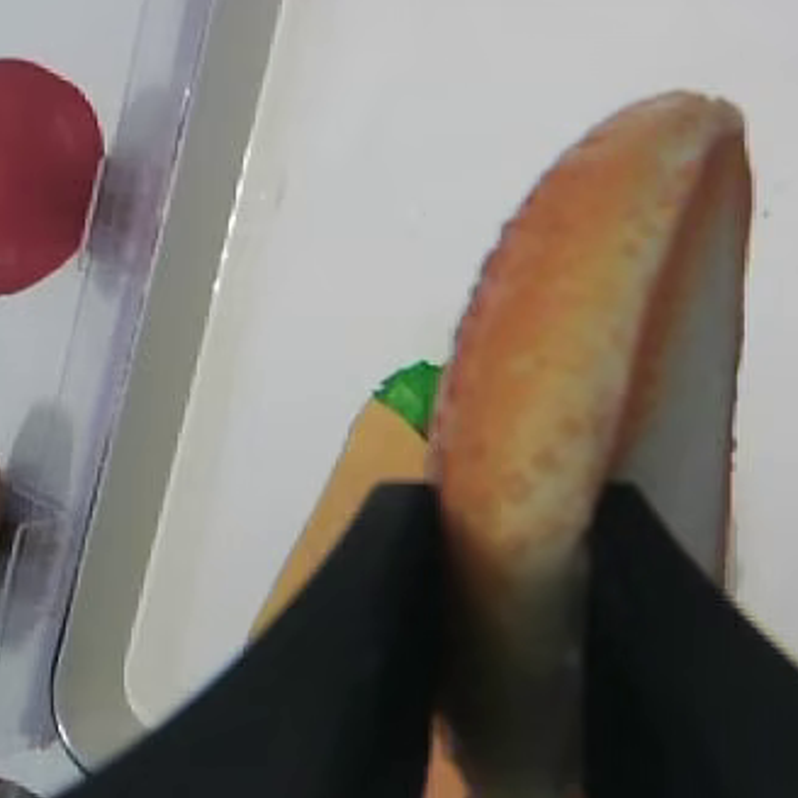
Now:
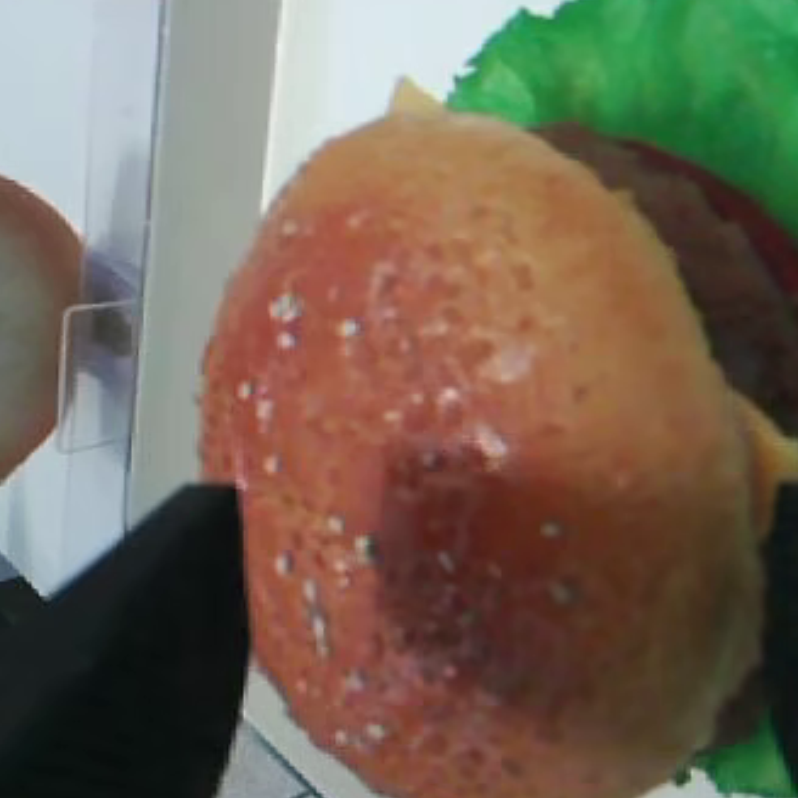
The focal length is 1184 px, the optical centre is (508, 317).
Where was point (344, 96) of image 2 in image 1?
[253, 383]
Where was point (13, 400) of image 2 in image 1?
out of view
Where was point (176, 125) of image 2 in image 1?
[131, 398]
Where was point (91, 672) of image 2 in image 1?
on the gripper
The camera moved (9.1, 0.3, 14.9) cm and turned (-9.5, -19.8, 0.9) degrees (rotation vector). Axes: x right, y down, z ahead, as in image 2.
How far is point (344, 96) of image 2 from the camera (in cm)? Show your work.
Match in image 1: (253, 383)
Lens distortion: small
With the camera's turn undone = (253, 383) rotated by (9.5, 19.8, -0.9) degrees = (667, 185)
Parallax in x = 667 − 344 = 323 px
Pixels from centre = 667 − 508 = 159 px
Depth = (focal length × move right − pixels from centre × move ahead) ÷ parallax = (1184 × 9.1 − 159 × 14.9) ÷ 323 = (10774.4 − 2369.1) ÷ 323 = 8405.3 ÷ 323 = 26.0 cm
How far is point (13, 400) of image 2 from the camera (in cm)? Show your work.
Match in image 1: out of view, so can't triangulate
Estimated depth ≈ 32.1 cm
